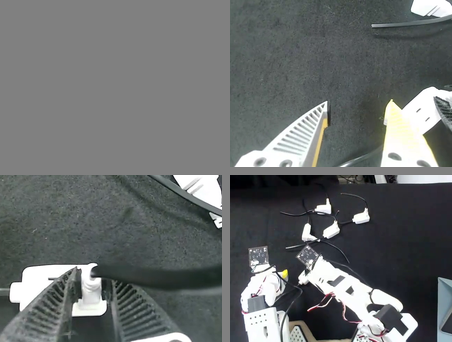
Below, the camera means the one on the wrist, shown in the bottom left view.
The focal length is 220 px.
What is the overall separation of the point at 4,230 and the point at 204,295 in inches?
5.73

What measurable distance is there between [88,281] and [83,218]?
59mm

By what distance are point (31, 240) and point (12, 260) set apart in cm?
1.8

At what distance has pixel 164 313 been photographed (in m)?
0.09

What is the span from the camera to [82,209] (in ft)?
0.54

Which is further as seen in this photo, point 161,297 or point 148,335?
point 161,297

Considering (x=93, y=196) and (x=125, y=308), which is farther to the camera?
(x=93, y=196)

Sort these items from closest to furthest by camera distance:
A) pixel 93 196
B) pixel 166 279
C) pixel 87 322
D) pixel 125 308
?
pixel 166 279 → pixel 125 308 → pixel 87 322 → pixel 93 196

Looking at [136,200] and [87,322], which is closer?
[87,322]

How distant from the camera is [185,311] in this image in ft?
0.51

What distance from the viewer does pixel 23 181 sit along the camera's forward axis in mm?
163

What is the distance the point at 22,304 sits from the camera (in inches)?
5.07

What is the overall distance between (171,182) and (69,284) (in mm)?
112

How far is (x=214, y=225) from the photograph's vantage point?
17.3cm

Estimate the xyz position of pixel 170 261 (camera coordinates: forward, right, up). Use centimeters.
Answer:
(16.2, 4.2, -0.2)

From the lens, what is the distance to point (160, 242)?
0.540ft

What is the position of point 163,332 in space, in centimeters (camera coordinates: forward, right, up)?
(8.7, 2.0, -2.8)

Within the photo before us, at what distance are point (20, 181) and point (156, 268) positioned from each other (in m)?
0.12

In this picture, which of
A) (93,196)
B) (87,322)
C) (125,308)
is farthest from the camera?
(93,196)

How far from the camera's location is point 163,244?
16.4 cm

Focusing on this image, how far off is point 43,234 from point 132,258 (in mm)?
65

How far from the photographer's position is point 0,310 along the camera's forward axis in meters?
0.14

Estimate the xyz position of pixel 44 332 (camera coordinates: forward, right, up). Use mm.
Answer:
(86, -25, -28)
